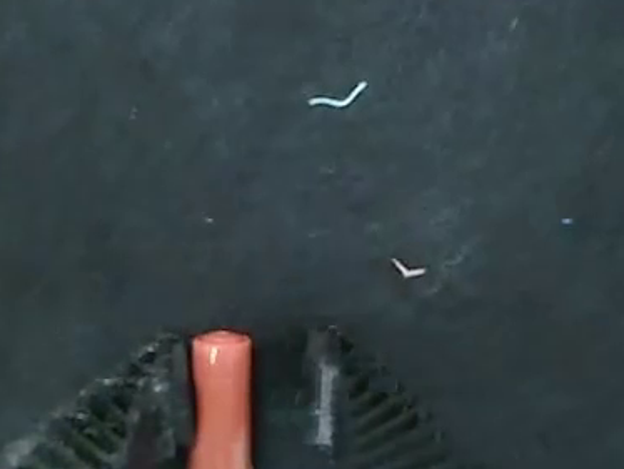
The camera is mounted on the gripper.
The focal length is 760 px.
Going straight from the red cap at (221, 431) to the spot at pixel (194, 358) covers 0.012 m.
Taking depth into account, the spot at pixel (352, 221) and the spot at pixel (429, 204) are 0.013 m apart.
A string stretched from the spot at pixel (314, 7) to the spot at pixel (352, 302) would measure 0.048 m.
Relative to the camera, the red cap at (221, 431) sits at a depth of 0.115 m.
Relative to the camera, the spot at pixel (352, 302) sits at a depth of 0.128 m.
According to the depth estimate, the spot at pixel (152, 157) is 0.120 m from the camera.
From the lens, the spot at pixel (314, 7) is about 0.123 m away.
